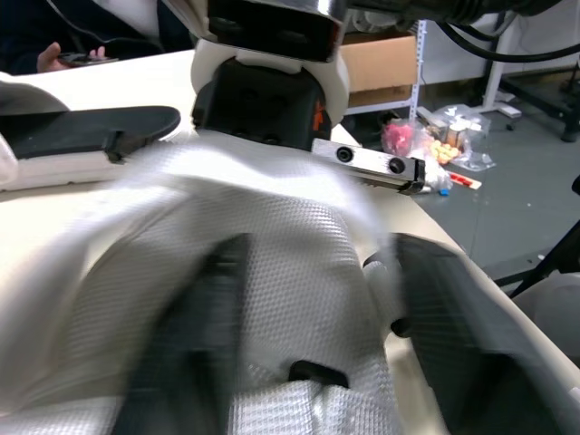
How much distance separates the camera from the black sole @ 91,132 in cm?
Answer: 26.2 centimetres.
How much distance separates the camera from point 18,197 in cm?
Answer: 25.0 centimetres.
How much distance separates the camera from point 328,420 in cm?
Answer: 7.7 centimetres.
How much distance separates the camera from point 287,90 in cm?
Answer: 12.8 centimetres.
How much distance separates the camera from point 399,326 in cm?
Answer: 9.1 centimetres.
How much distance separates the camera from point 19,124 in cm?
Answer: 28.6 centimetres.
The black sole @ 91,132 to point 287,90, how far in cm?
Answer: 20.0 centimetres.
depth of point 62,343
(in cm)
Answer: 8.7 centimetres.
